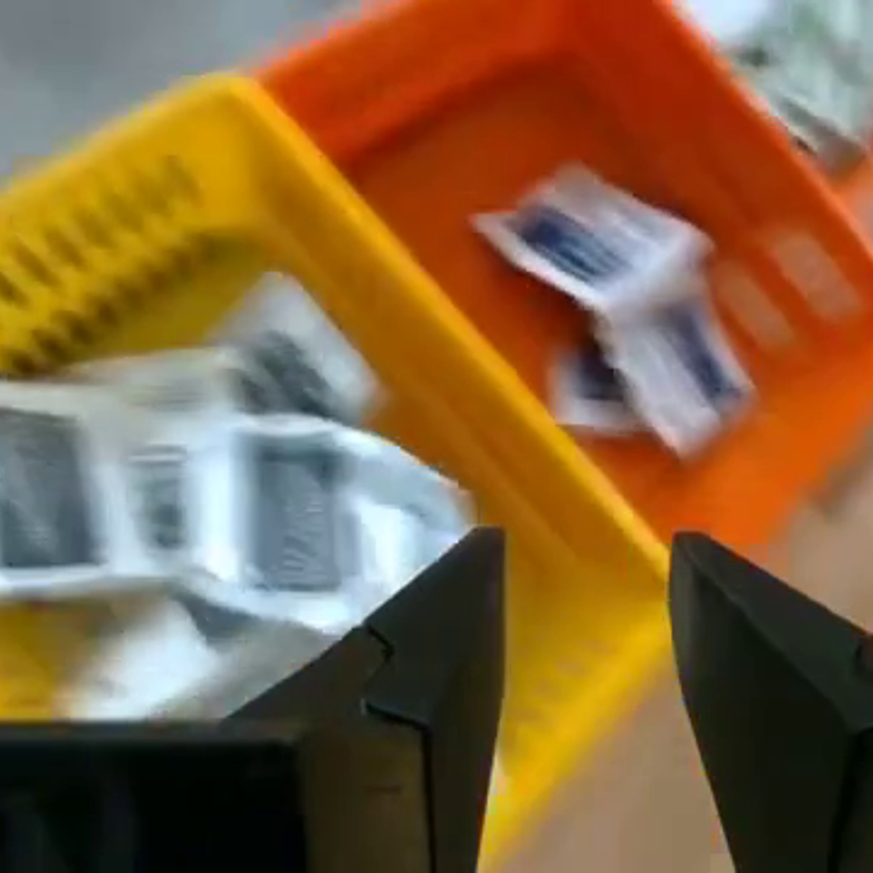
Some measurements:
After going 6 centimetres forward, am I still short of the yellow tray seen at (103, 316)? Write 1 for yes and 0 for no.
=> 1
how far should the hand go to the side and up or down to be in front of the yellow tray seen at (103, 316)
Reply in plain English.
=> Roughly 10.8 centimetres to the left and 2.1 centimetres up.
